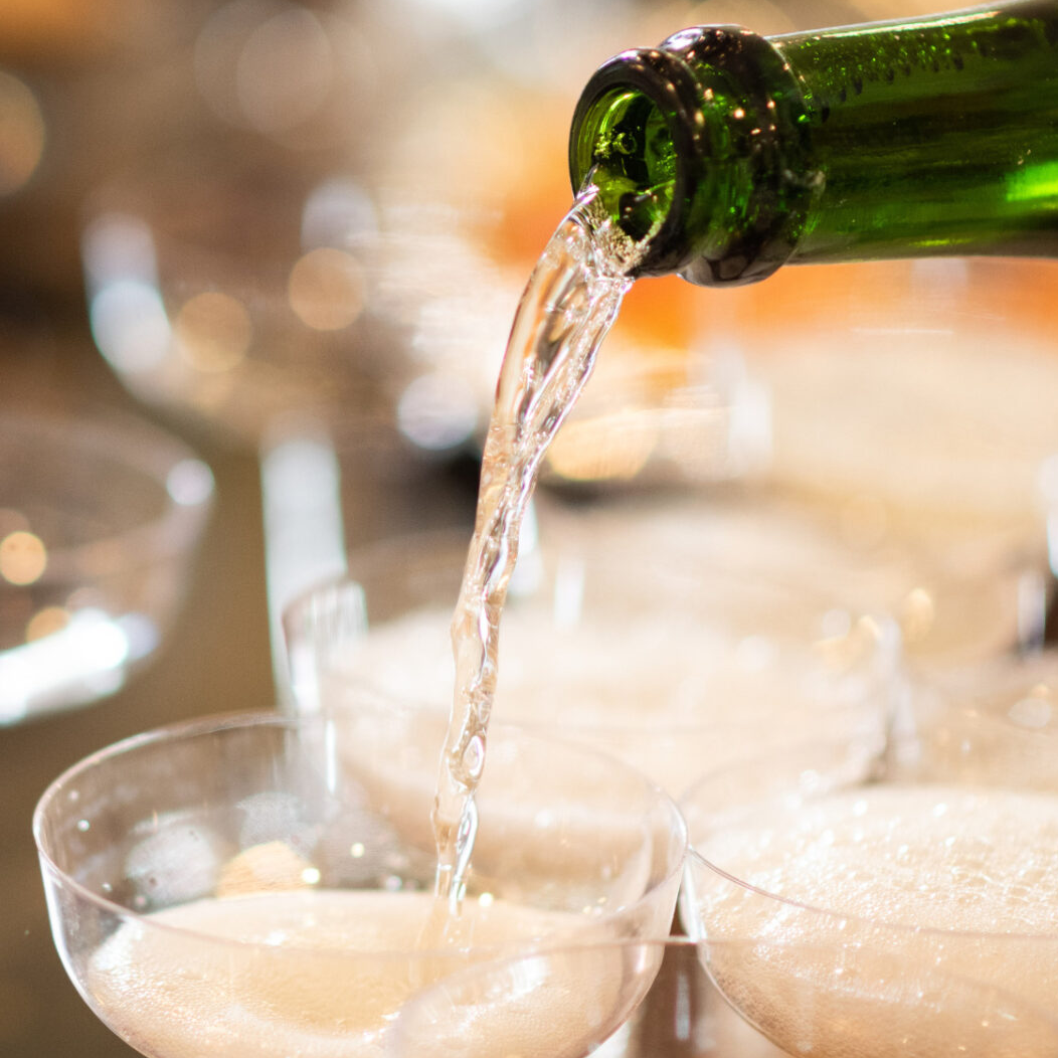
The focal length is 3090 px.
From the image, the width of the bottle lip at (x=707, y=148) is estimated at 31 mm.
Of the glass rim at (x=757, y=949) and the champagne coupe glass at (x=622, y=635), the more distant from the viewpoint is the champagne coupe glass.
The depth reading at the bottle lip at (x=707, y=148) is 371 mm.
